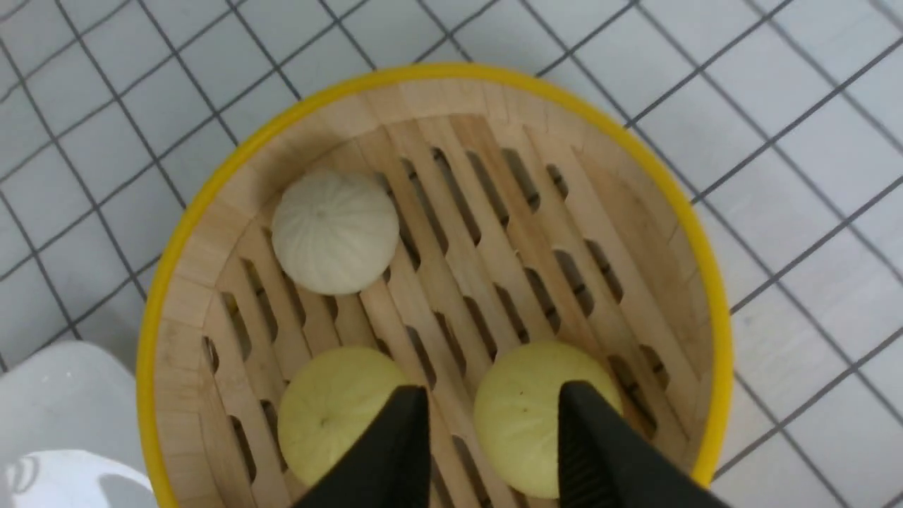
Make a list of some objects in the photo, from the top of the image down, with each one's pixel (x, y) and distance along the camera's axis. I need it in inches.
1. round bamboo steamer basket: [527, 213]; 10.7 in
2. white dumpling: [334, 233]; 9.9 in
3. yellow-green dumpling wrapper: [332, 400]; 9.2 in
4. yellow-green dumpling wrapper: [516, 403]; 9.0 in

